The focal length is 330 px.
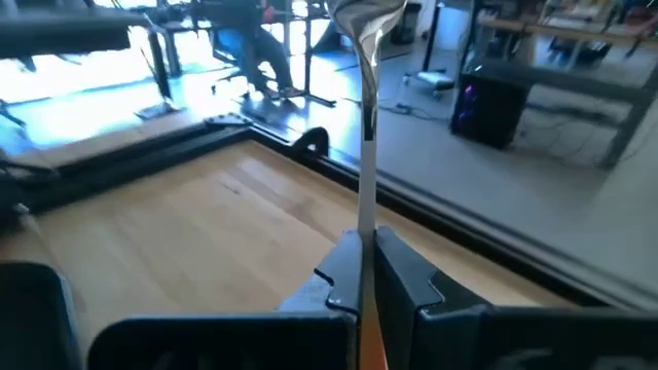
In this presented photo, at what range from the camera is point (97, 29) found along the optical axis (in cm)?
65.3

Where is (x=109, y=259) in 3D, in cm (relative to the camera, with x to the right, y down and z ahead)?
(-22.8, 7.4, 33.3)

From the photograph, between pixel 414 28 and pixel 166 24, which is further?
pixel 414 28

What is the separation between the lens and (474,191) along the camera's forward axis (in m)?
2.134

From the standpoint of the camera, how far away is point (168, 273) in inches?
12.71

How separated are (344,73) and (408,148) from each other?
2.021 metres

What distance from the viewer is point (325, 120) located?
2.982 metres

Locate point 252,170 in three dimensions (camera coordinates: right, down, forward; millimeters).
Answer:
(-123, -23, 494)

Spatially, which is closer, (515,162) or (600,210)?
(600,210)

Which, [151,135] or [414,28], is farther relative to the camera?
[414,28]

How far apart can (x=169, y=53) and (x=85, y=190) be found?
3172mm

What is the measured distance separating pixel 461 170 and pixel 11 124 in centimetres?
326.5

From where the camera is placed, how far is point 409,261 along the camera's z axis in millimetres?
80

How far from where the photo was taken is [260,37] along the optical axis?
9.503 feet

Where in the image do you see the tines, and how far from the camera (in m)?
[365, 20], 0.094 m

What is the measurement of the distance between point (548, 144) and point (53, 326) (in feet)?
10.455

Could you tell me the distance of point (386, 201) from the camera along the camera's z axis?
435 millimetres

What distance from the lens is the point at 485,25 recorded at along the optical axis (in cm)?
271.4
